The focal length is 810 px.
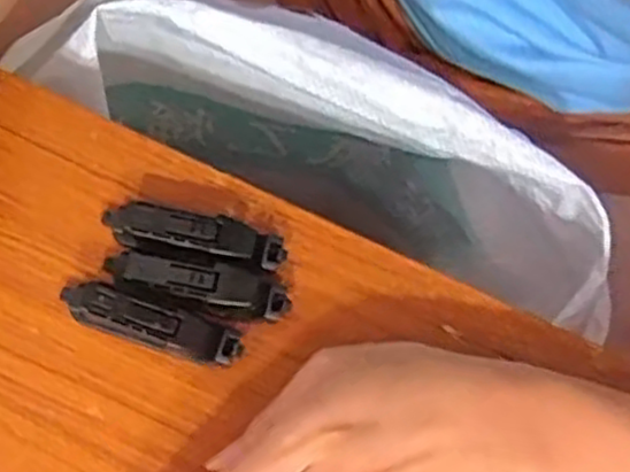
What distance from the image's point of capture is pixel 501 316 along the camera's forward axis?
341 mm

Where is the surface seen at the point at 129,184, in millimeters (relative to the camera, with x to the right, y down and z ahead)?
(-80, -22, 340)

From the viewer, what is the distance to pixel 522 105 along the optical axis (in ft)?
1.826

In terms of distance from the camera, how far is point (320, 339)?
33.1cm

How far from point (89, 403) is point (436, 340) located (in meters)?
0.144

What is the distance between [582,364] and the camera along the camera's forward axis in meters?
0.340

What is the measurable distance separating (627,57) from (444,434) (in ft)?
0.906

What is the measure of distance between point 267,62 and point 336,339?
0.486 ft

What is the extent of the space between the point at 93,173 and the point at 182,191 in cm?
3.9

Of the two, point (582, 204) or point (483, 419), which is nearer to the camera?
point (483, 419)

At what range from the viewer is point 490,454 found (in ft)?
0.952

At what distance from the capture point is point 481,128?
0.401 meters

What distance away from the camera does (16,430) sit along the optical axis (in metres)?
0.306

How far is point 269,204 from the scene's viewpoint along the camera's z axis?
0.345m

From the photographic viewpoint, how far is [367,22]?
611 mm

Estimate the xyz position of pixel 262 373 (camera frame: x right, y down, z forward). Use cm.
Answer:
(-2.1, 5.6, 32.2)

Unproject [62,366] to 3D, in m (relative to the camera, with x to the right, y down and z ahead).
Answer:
(-0.103, 0.054, 0.316)

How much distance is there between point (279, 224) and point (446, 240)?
22.8cm

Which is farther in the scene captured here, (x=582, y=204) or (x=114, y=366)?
(x=582, y=204)

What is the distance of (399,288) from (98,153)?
13.9 centimetres
